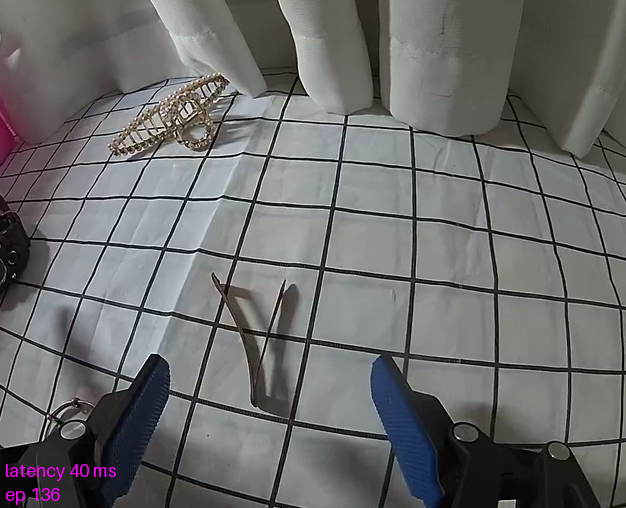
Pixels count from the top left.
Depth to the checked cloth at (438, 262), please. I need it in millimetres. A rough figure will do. 175 millimetres
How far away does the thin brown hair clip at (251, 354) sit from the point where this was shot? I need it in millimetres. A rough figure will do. 157 millimetres
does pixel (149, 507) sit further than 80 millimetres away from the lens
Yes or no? yes
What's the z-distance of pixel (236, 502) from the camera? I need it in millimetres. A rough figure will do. 121 millimetres
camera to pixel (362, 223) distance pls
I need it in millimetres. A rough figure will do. 191 millimetres
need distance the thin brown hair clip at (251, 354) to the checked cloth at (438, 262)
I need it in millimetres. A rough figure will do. 106 millimetres
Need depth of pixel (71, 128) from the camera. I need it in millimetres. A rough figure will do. 288 millimetres
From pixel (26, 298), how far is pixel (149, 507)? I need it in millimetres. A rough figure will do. 169 millimetres
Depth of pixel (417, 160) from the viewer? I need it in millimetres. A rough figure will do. 214 millimetres
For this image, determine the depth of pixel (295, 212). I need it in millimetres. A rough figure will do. 198 millimetres
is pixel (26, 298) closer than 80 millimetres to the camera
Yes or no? no
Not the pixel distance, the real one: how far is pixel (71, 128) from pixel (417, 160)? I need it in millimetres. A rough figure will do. 337 millimetres
